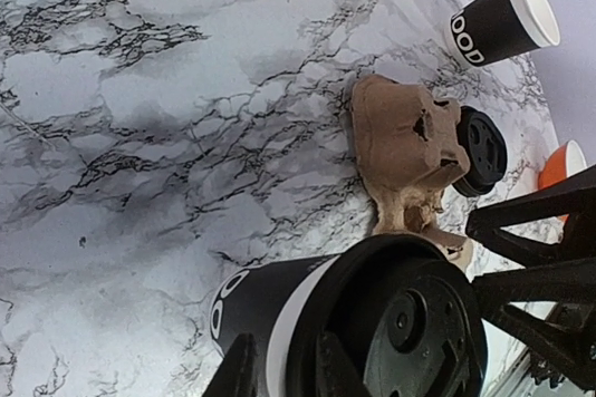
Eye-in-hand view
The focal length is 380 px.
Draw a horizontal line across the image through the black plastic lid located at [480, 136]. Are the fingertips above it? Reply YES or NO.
NO
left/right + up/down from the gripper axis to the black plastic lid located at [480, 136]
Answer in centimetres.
right: 18.5 centimetres, then down: 3.4 centimetres
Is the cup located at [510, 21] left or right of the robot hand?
right
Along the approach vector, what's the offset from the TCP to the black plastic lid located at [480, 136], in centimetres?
23.8 centimetres
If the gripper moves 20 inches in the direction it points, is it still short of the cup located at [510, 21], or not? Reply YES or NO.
NO
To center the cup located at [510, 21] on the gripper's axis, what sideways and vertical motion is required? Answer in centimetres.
right: 21.5 centimetres, then up: 7.5 centimetres
